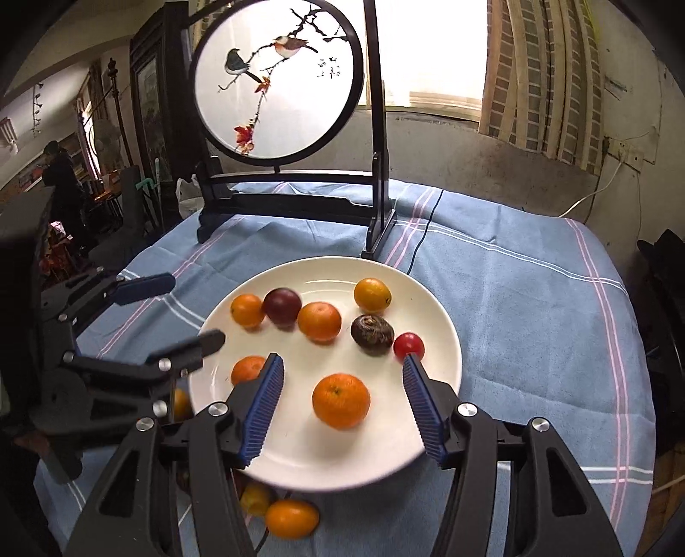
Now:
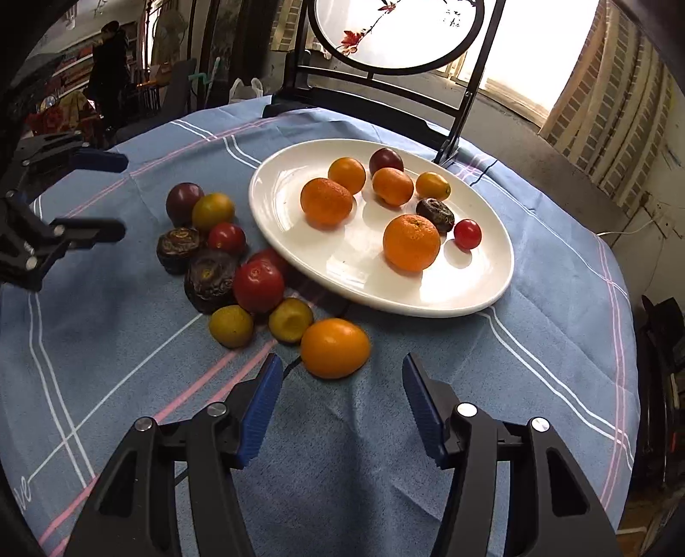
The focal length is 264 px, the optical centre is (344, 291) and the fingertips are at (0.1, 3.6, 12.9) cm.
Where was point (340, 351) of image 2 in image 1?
[290, 529]
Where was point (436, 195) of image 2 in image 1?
[373, 304]
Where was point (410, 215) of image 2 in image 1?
[333, 372]
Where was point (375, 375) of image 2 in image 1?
[329, 532]
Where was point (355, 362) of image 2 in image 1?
[307, 530]
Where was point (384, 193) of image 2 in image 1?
[312, 335]
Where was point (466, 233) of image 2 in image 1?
[405, 350]
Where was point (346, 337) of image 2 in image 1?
[296, 515]
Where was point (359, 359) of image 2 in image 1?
[309, 527]
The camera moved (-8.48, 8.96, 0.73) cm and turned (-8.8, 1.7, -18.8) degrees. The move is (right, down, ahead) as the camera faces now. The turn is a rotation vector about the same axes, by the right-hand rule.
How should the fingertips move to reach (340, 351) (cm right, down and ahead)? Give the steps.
Match in image 1: (290, 529)
Lens distortion: too large to triangulate
Depth ~ 13.6 cm
Right of the camera = (x - centre x) * depth / focal length = (340 - 344) * 13.6 / 264 = -0.2 cm
Down from the camera = (y - centre y) * depth / focal length = (351 - 291) * 13.6 / 264 = 3.1 cm
From the fingertips = (right, down, depth) - fingertips = (-0.2, 3.1, 13.6) - (0.1, 3.6, 12.9) = (-0.3, -0.5, 0.7) cm
Between the fingers? maybe
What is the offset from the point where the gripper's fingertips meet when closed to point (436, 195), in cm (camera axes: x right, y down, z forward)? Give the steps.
Match in image 1: (373, 304)
Lens distortion: too large to triangulate
Depth ~ 26.4 cm
Right of the camera ~ 10.2 cm
Down from the camera ~ -10.6 cm
From the fingertips = (right, down, depth) - fingertips = (10.2, -10.6, 26.4) - (0.1, 3.6, 12.9) = (10.1, -14.2, 13.5) cm
Between the fingers? no
